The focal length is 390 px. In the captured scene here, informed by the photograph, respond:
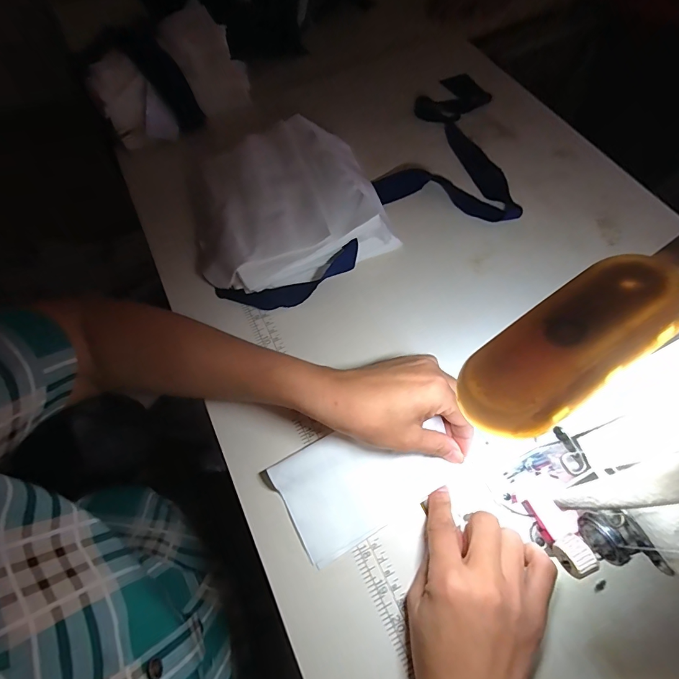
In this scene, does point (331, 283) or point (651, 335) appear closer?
point (651, 335)

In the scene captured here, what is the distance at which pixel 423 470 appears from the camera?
0.318 metres

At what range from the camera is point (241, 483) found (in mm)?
320

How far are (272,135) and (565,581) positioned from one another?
0.491 m

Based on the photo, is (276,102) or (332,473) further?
(276,102)

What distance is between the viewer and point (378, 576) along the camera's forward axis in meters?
0.289

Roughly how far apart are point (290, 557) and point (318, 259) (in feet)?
0.850

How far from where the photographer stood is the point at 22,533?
0.224 meters

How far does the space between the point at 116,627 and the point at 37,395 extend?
0.503 feet

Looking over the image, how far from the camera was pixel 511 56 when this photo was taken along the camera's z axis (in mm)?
808

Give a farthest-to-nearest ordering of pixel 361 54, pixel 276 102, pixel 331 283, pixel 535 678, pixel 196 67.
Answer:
1. pixel 361 54
2. pixel 276 102
3. pixel 196 67
4. pixel 331 283
5. pixel 535 678

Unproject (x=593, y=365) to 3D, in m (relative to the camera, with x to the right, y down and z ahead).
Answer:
(0.075, 0.008, 0.114)

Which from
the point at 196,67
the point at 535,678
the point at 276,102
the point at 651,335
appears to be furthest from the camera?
the point at 276,102

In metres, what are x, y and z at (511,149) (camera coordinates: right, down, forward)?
(0.217, -0.240, 0.488)

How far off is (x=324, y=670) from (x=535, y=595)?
0.492 feet

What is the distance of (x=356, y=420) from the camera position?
27.4 centimetres

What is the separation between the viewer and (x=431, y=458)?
1.056ft

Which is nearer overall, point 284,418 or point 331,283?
point 284,418

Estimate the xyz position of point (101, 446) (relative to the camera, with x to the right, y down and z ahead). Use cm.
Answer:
(-48.1, 21.6, 78.0)

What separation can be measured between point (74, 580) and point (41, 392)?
11.7 centimetres

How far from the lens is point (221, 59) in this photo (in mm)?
477

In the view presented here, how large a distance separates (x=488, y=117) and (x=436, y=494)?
479 millimetres

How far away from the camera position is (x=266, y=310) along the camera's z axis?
1.279 feet
